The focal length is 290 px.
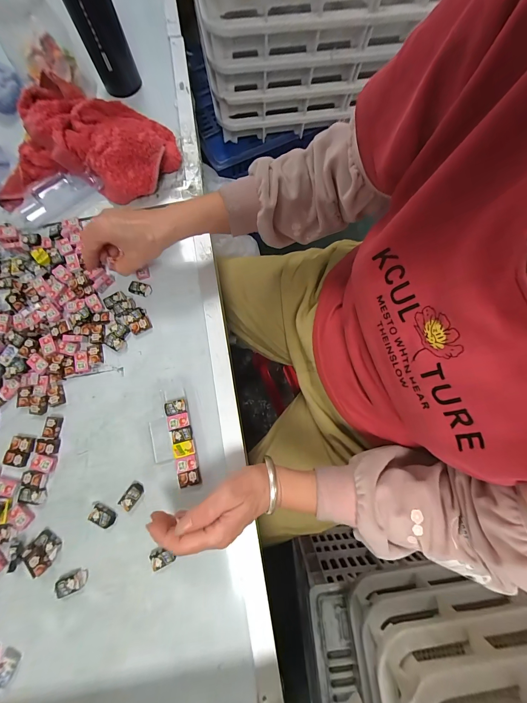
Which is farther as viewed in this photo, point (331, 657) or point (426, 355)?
point (331, 657)

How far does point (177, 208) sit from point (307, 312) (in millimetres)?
225

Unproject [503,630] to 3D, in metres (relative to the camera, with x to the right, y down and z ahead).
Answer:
(0.278, 0.320, 0.355)

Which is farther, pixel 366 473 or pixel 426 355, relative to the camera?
pixel 366 473

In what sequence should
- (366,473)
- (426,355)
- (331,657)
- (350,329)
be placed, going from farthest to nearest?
(331,657)
(350,329)
(366,473)
(426,355)

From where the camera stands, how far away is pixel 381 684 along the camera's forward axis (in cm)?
34.8

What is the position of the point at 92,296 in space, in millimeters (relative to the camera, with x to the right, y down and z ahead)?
(-240, -79, 393)

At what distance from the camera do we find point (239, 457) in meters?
0.356

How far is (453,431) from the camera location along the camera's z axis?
0.714 feet

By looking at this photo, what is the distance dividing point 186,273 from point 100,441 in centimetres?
25.0

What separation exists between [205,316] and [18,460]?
0.939 ft

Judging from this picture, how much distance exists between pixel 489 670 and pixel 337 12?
95.9cm

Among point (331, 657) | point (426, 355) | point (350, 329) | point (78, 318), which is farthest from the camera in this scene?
point (331, 657)

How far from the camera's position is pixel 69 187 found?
1.402ft

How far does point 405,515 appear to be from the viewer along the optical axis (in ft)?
0.925

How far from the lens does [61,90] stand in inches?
15.84

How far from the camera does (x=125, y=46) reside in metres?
0.412

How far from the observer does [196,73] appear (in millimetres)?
755

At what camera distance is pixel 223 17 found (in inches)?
18.27

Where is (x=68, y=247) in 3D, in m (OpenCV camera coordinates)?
(-0.279, -0.151, 0.397)

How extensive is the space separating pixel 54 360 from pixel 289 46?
0.706 m

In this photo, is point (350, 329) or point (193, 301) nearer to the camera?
point (350, 329)

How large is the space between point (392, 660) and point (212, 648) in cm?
21.1
